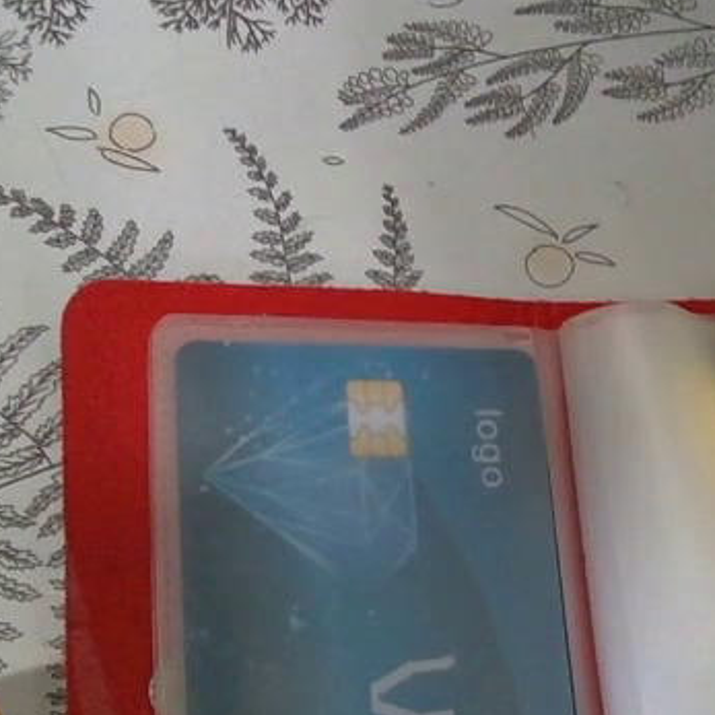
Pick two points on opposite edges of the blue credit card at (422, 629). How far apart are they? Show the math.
Physical span ~ 5.4 cm
Edge pixels: (184, 639), (563, 624)
Apparent span = sqrt((563 - 184)**2 + (639 - 624)**2) = 379 px
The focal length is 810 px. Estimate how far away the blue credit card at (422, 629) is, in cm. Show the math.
Depth = focal length * physical span / apparent span = 810 * 5.4 / 379 = 11.5 cm
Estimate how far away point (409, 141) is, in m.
0.14
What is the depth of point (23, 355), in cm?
12.3
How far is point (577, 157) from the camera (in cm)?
14.3
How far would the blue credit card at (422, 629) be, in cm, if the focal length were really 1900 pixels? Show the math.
Depth = focal length * physical span / apparent span = 1900 * 5.4 / 379 = 27.1 cm
